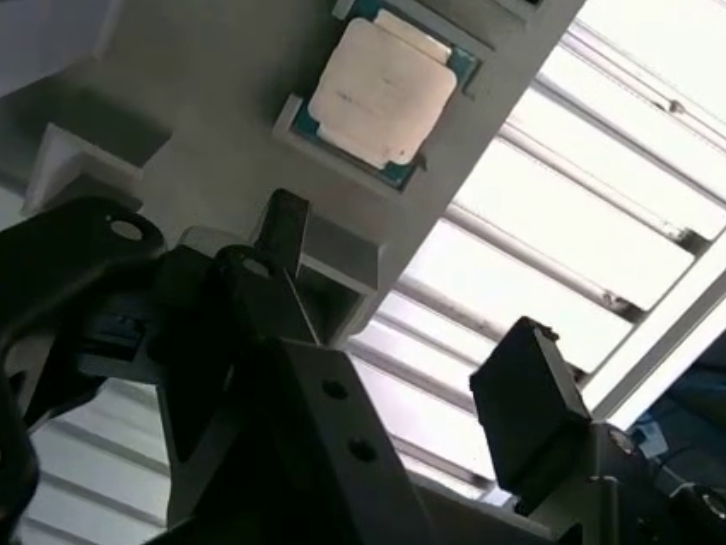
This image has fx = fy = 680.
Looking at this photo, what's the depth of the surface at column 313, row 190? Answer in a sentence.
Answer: That's 27.3 cm.
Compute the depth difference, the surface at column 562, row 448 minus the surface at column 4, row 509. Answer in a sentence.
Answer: My estimate is 6.4 cm.
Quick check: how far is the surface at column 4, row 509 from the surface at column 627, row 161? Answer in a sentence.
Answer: I'd say 26.4 cm.
